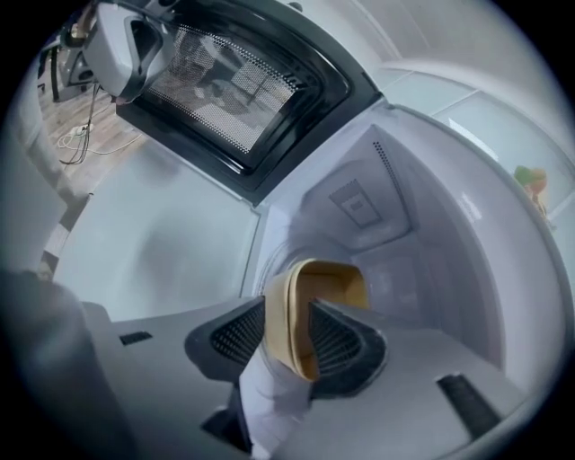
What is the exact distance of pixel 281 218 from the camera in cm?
22.2

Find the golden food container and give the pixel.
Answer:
(328, 288)

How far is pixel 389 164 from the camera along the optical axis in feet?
0.434

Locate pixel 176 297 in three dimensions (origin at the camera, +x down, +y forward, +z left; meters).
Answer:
(0.080, 0.122, 0.133)

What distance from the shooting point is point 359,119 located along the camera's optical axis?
10.5 centimetres

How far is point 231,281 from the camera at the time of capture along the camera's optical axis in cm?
17.5

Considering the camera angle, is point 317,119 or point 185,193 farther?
point 185,193

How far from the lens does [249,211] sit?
24.1 cm

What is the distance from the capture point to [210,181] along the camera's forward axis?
8.11 inches

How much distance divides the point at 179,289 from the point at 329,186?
0.244 meters

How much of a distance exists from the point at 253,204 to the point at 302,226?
0.320ft

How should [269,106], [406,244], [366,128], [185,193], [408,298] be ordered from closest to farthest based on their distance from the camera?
[366,128] → [269,106] → [185,193] → [408,298] → [406,244]

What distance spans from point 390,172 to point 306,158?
111 mm

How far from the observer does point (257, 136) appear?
6.17 inches

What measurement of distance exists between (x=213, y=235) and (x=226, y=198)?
0.243ft

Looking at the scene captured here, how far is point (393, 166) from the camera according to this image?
0.429 feet

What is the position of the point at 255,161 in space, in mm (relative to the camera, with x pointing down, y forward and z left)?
(-101, 182, 49)

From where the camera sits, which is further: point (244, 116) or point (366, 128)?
point (244, 116)
